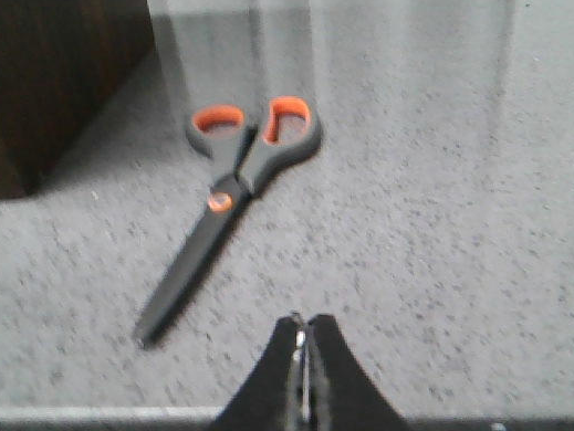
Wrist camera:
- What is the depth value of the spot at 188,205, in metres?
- 0.271 metres.
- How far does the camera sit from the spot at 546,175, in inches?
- 10.4 inches.
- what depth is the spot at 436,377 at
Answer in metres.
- 0.173 metres.
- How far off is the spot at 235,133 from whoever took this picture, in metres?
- 0.308 metres.
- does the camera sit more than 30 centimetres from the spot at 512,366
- No.
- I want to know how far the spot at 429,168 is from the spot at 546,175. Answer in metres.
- 0.056 metres.
